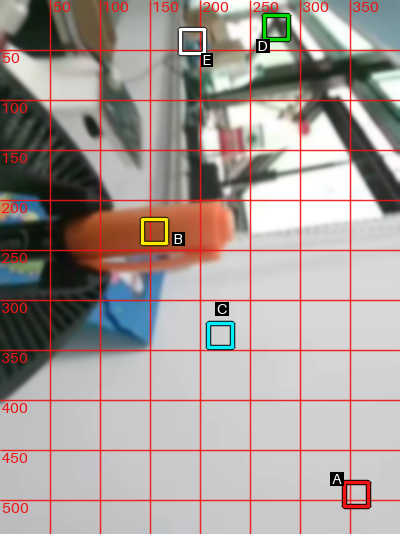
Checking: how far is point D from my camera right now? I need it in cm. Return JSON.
{"answer_cm": 221.2}
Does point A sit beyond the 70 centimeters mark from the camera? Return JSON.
{"answer": false}
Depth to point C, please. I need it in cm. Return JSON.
{"answer_cm": 55.8}
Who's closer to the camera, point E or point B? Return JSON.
{"answer": "point B"}
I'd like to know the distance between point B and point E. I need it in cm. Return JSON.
{"answer_cm": 145.3}
